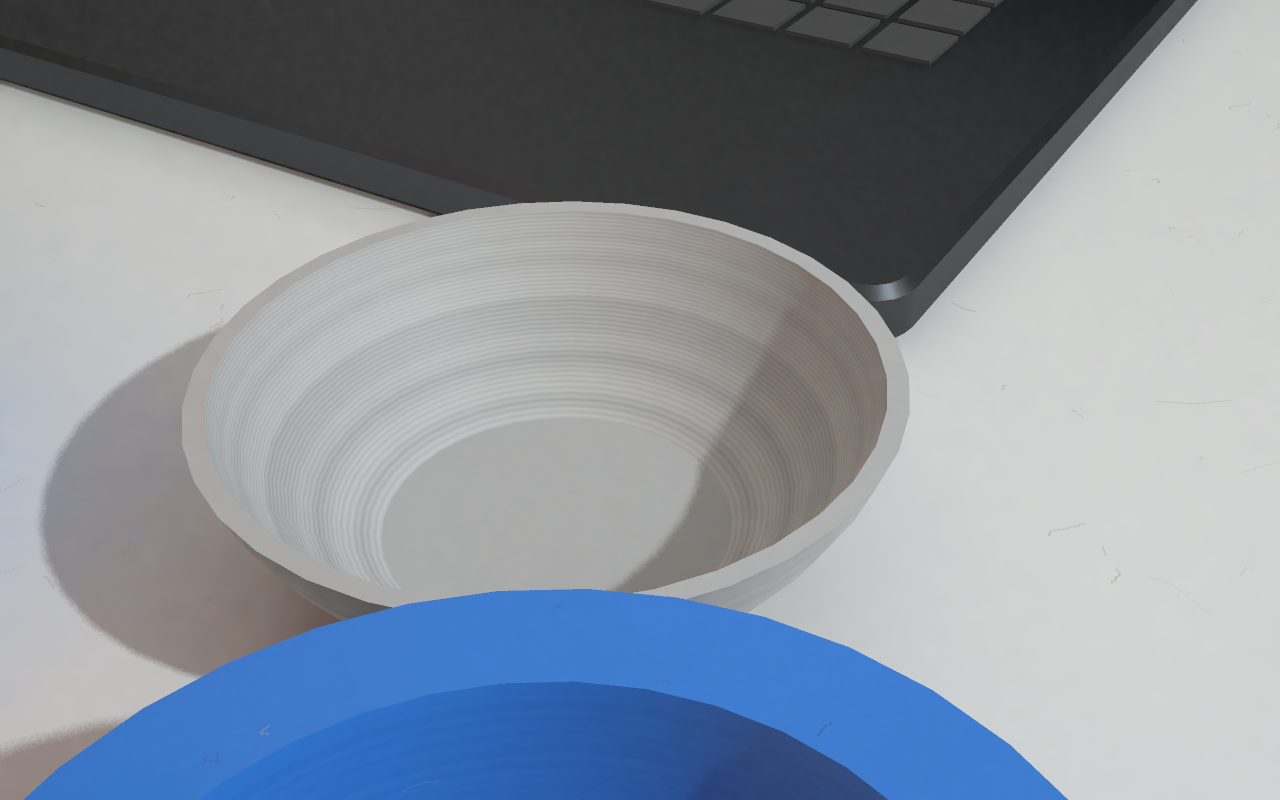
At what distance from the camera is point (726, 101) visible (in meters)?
0.330

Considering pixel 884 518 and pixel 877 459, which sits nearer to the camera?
pixel 877 459

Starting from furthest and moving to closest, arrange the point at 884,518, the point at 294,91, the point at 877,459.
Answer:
the point at 294,91
the point at 884,518
the point at 877,459

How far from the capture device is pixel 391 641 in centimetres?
15.0

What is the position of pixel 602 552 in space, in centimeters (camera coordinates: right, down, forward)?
(-0.5, 2.2, 22.7)

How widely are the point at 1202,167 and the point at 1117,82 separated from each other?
0.034 metres

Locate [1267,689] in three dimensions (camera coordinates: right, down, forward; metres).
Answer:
(0.082, 0.038, 0.209)

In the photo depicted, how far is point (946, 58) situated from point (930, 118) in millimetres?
31

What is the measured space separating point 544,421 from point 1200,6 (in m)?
0.237

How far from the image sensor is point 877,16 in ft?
1.198

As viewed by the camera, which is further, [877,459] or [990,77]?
[990,77]

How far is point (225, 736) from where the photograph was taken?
5.53 inches

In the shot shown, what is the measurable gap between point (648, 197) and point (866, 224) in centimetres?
4.1

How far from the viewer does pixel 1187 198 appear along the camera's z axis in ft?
1.044

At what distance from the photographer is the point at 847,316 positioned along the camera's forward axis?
0.231 meters

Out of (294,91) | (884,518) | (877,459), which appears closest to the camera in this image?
(877,459)

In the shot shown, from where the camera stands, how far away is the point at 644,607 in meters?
0.153

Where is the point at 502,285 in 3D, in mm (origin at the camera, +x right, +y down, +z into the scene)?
(-22, -18, 256)

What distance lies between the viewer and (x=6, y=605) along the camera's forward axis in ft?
0.740

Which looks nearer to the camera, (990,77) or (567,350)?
(567,350)

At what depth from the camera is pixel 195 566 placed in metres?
0.232

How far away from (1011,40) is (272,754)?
26.8 centimetres

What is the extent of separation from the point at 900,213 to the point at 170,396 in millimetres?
133
